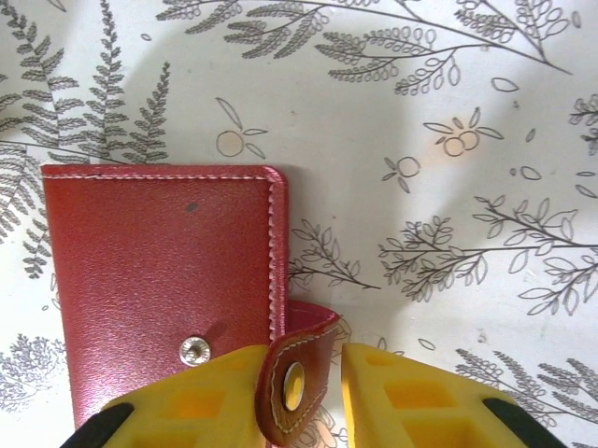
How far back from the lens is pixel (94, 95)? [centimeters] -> It's roughly 11.6 cm from the lens.
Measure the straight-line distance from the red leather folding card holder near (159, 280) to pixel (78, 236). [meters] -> Estimated: 0.028 m.
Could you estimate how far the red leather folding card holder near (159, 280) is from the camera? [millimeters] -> Its depth is about 104 mm.
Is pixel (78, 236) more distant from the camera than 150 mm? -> no
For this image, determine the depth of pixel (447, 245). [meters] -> I'd estimate 0.102 m.
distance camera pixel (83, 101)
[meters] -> Roughly 0.117 m from the viewpoint.
